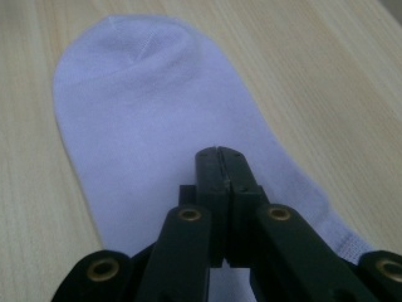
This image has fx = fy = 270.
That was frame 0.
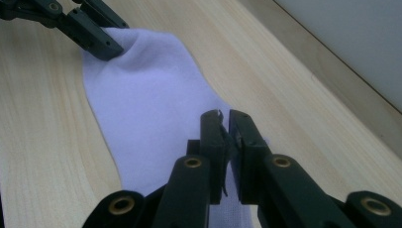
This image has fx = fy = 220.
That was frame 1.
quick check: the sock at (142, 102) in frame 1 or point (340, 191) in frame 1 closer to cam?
Point (340, 191) in frame 1
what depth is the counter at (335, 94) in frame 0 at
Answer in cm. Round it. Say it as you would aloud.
Fourteen centimetres
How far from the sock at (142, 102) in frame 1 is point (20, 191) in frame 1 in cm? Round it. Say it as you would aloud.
Nine centimetres
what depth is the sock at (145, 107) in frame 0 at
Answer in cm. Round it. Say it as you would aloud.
Thirteen centimetres
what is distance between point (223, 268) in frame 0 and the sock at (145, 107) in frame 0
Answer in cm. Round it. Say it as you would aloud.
Eight centimetres
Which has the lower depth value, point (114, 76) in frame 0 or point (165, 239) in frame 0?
Point (165, 239) in frame 0
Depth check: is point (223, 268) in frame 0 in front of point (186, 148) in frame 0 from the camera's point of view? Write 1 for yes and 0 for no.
1
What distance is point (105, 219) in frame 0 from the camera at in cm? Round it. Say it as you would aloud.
Eleven centimetres
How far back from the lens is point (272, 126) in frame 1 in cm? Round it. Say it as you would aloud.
Fifteen centimetres
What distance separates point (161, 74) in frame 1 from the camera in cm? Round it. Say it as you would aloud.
Seventeen centimetres
